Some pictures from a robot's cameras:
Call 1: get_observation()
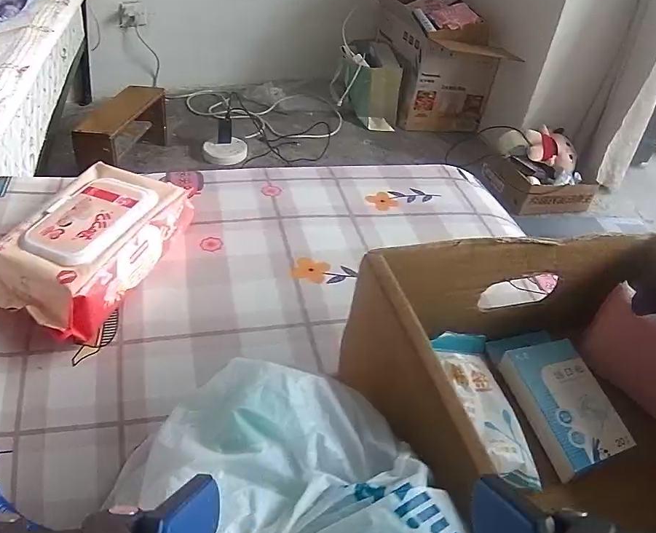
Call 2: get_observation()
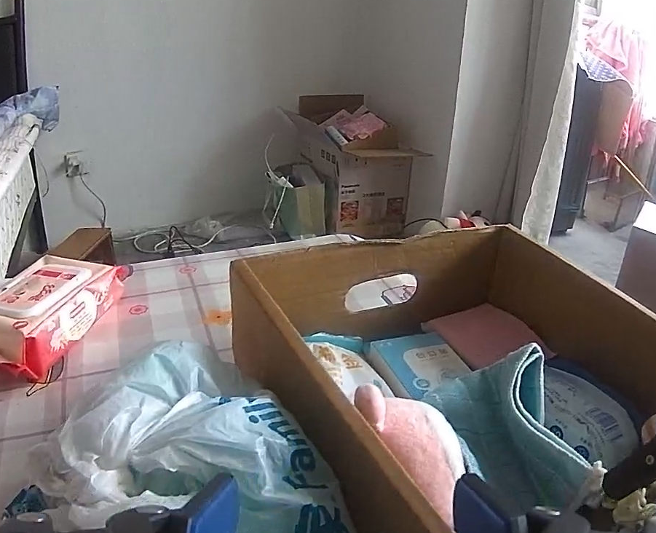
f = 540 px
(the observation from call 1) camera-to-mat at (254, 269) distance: 18.5 inches
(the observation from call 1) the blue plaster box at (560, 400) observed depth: 14.5 inches
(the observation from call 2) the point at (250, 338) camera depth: 15.3 inches
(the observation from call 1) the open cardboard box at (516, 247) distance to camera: 14.6 inches
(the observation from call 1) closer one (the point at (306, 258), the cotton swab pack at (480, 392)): the cotton swab pack at (480, 392)
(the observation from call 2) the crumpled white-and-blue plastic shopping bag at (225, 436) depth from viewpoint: 9.7 inches
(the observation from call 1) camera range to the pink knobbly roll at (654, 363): 14.9 inches
